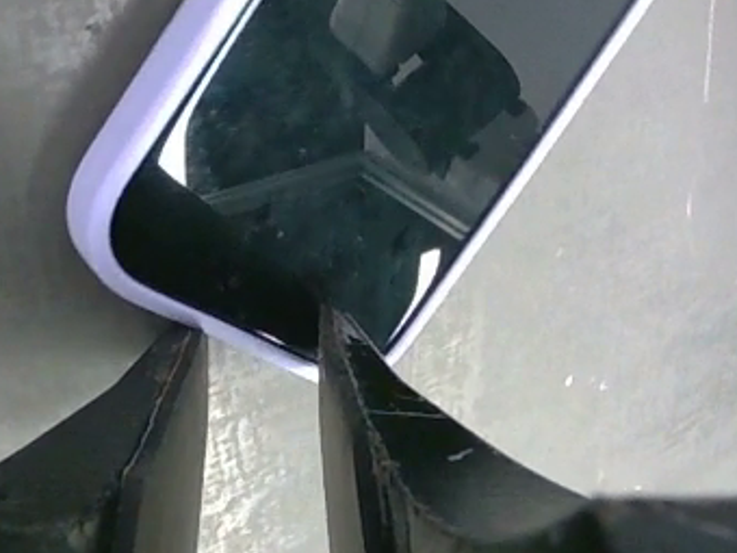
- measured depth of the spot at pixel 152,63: 5 inches.
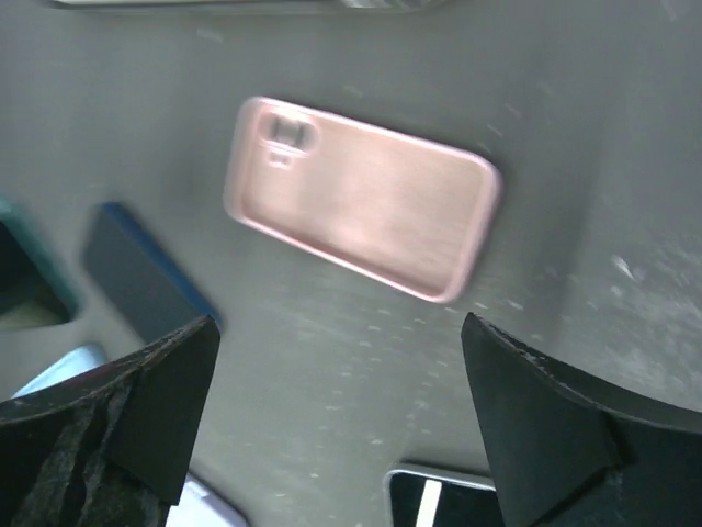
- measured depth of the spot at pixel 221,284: 12 inches.
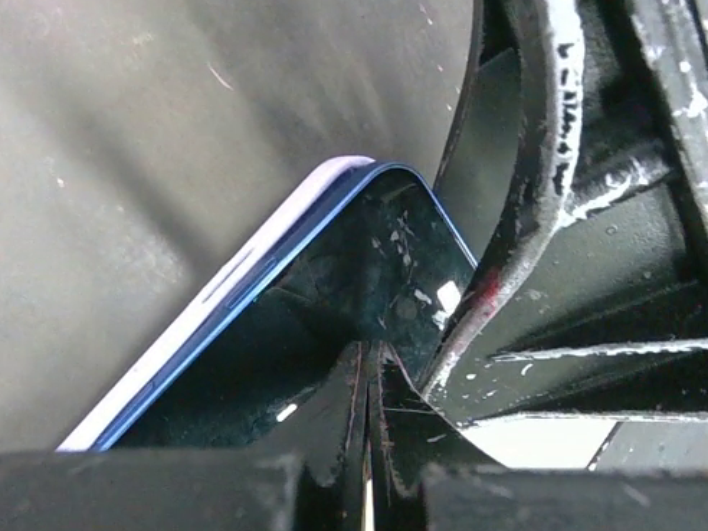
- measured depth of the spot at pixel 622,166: 3 inches.
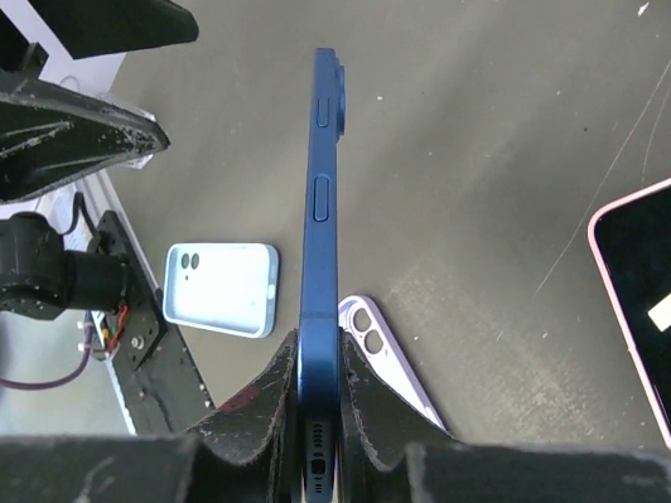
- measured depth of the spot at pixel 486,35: 12 inches.
